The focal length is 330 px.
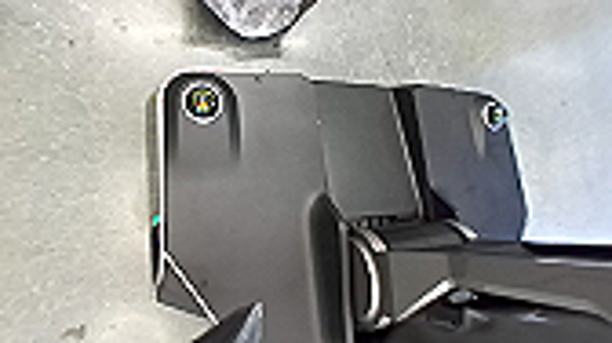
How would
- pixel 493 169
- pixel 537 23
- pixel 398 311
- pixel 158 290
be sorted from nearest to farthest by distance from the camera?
pixel 398 311, pixel 158 290, pixel 493 169, pixel 537 23

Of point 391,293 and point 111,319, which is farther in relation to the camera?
point 111,319

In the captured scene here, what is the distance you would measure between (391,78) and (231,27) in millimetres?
465

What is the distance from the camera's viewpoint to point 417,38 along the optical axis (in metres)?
0.982

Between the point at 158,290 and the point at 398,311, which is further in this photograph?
the point at 158,290

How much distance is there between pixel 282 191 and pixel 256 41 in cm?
46.7

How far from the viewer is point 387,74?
931mm

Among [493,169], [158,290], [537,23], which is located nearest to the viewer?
[158,290]

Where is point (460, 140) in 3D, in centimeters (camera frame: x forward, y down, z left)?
(61.9, -5.8, -29.1)

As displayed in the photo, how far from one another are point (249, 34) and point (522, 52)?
0.985 m

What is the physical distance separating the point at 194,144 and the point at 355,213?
0.266 meters

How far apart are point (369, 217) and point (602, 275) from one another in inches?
12.87

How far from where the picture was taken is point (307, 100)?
513 millimetres

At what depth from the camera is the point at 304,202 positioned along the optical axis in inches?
18.58

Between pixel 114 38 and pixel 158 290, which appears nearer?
pixel 158 290

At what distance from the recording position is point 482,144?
0.638 m

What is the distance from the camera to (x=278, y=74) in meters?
0.505

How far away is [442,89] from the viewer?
627 millimetres

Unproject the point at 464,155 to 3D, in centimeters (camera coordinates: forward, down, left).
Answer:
(61.6, -3.1, -29.6)

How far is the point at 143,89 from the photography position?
27.16 inches

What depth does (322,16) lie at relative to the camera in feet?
2.822

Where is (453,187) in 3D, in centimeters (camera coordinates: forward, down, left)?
(58.9, 2.9, -26.3)

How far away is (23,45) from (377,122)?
0.682 metres
